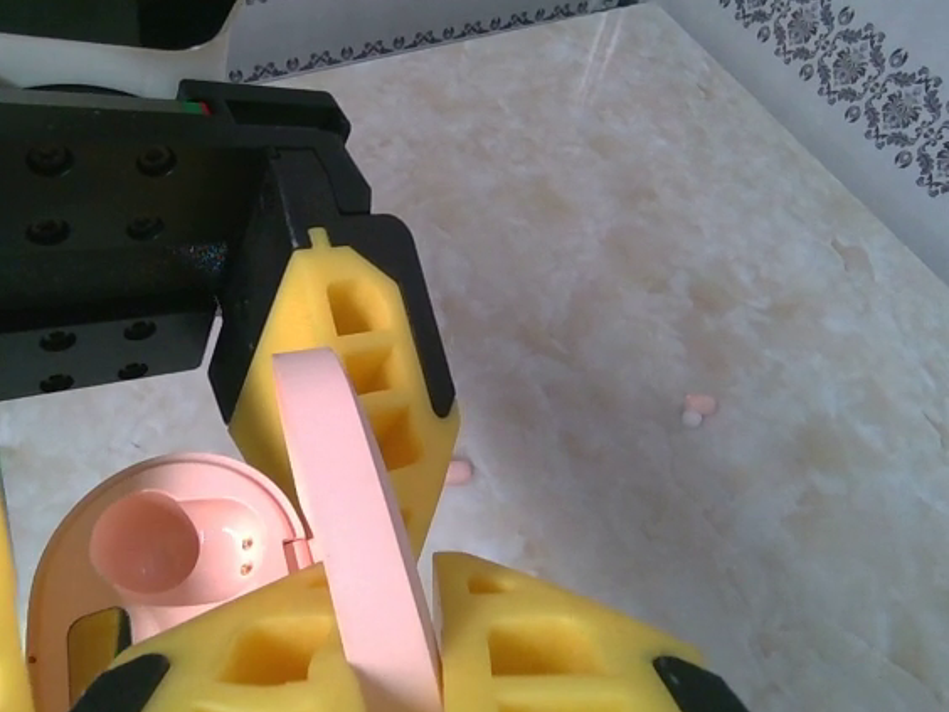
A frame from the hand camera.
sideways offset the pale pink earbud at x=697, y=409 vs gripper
right: 19.8cm
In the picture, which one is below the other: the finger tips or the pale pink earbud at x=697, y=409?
the finger tips
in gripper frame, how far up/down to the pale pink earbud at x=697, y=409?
down: 17.2cm
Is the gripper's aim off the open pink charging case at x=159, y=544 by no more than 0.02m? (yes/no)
no
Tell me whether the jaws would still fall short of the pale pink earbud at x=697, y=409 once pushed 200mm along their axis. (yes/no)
yes
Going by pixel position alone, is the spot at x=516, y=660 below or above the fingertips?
below
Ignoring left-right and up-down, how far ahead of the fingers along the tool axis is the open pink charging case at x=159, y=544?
0.8cm
